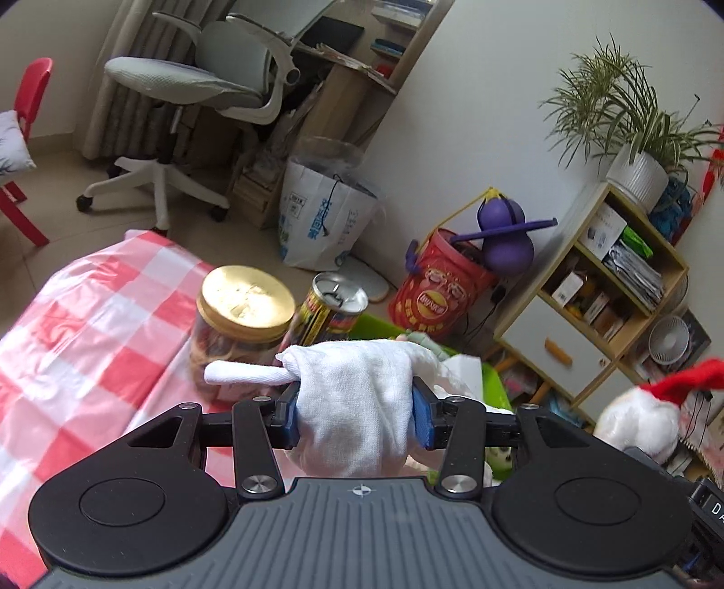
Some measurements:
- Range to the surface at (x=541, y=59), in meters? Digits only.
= 0.823
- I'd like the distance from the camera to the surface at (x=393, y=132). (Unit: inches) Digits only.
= 46.5
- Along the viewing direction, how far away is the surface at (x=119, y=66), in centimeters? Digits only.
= 58.5
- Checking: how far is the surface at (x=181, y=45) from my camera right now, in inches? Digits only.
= 34.9
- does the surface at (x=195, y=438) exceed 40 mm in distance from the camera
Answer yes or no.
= Yes.
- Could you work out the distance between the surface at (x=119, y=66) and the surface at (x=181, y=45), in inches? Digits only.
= 18.0
